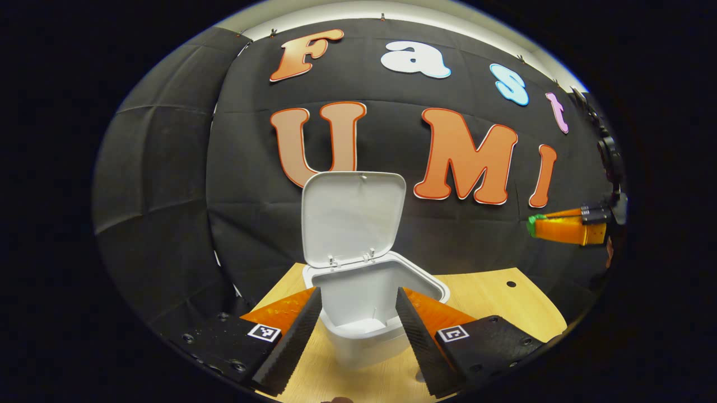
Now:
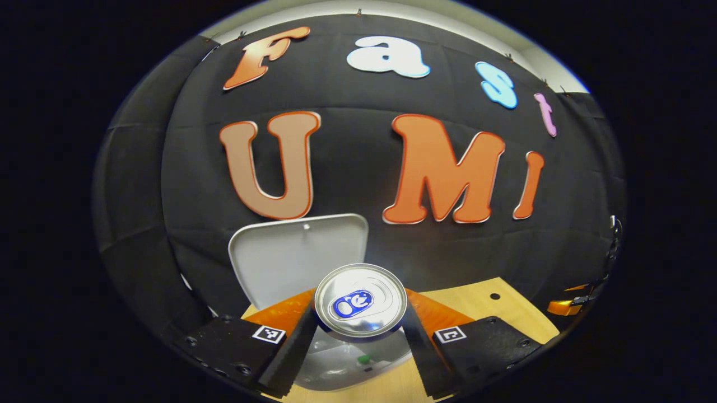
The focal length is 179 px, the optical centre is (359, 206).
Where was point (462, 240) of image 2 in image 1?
[482, 221]
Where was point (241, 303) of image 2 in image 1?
[268, 280]
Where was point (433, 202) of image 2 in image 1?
[456, 181]
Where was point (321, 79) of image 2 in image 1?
[362, 77]
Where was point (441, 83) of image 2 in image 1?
[460, 82]
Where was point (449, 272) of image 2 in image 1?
[469, 252]
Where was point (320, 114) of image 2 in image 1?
[365, 104]
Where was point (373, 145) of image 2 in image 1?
[407, 132]
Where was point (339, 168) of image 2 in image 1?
[378, 149]
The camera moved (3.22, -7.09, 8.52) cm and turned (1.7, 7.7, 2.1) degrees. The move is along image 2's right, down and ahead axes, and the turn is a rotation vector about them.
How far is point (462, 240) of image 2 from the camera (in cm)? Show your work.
Match in image 1: (482, 221)
Lens distortion: too large to triangulate
Estimated depth ≈ 53.1 cm
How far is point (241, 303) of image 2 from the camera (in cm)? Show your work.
Match in image 1: (268, 280)
Lens distortion: too large to triangulate
Estimated depth ≈ 60.2 cm
